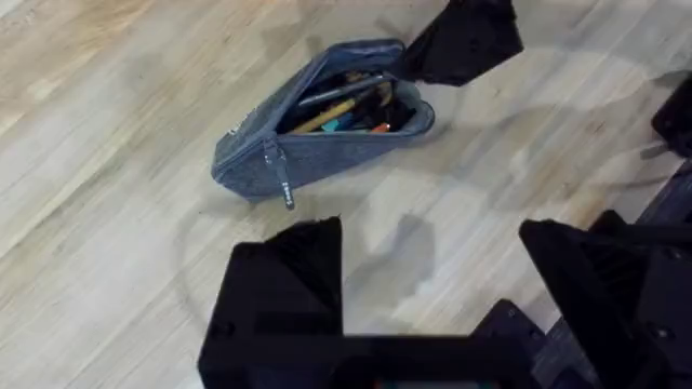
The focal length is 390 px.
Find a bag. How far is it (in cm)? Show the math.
Pixel: (270, 161)
Edge pixels: (336, 45), (394, 147)
Apparent size = sqrt((394 - 336)**2 + (147 - 45)**2) = 117 px
Real size ~ 11.1 cm
Depth = focal length * real size / apparent size = 390 * 11.1 / 117 = 37.0 cm
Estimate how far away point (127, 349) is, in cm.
40.8
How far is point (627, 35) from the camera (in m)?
0.509
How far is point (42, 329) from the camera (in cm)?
39.9
